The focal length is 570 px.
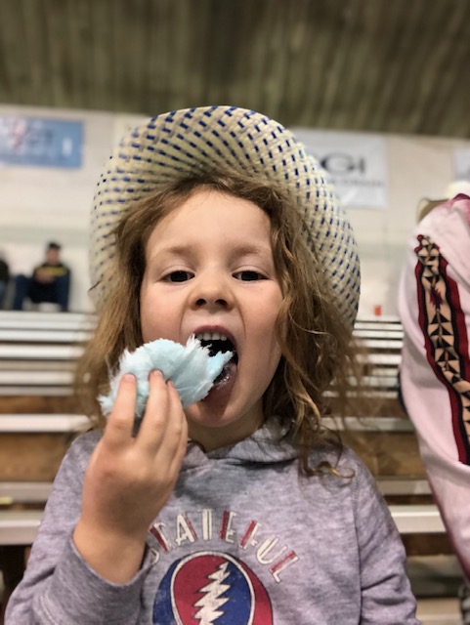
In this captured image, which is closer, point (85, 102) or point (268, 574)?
point (268, 574)

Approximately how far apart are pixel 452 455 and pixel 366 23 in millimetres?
4014

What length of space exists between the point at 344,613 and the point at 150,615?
0.77 ft

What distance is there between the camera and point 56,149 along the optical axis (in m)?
4.31

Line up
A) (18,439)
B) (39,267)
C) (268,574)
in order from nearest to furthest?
(268,574)
(18,439)
(39,267)

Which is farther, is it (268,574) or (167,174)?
(167,174)

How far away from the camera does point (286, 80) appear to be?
4.61 m

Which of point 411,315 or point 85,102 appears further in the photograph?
point 85,102

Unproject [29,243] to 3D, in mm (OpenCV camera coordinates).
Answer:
(-1542, -518, 4273)

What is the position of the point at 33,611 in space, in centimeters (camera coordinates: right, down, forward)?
(-21, 31, 59)

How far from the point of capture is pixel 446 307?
0.83 metres

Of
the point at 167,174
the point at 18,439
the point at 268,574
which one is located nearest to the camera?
the point at 268,574

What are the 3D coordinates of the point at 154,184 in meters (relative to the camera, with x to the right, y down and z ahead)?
(-0.12, -0.20, 0.87)

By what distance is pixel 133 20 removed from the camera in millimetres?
4023

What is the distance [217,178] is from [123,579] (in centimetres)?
55

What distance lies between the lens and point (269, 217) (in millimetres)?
830

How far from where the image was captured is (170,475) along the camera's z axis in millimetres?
557

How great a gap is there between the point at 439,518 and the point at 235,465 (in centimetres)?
48

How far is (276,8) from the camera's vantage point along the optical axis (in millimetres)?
3910

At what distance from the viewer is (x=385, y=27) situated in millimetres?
4074

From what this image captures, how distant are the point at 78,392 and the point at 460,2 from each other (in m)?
3.96

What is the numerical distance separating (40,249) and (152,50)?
1.74m

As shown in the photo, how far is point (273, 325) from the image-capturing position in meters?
0.77
